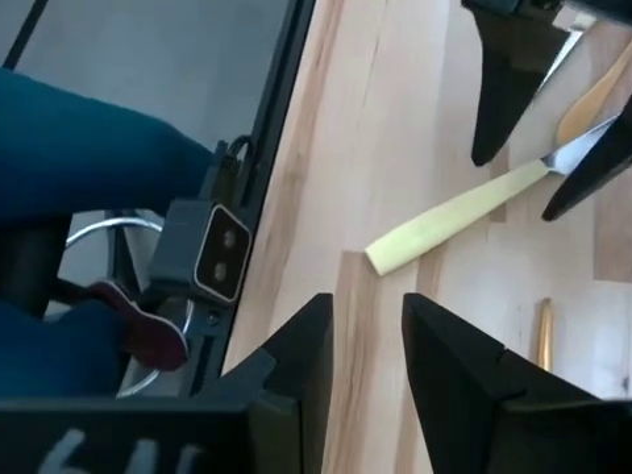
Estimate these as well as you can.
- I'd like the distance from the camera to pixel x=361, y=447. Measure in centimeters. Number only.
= 21.4
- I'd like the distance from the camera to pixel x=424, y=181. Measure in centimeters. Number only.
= 26.3
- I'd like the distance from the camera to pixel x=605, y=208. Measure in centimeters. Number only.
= 23.2
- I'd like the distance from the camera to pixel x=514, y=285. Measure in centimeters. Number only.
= 22.8
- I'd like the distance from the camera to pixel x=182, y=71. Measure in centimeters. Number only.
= 121.3
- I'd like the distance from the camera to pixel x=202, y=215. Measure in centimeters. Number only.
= 22.7
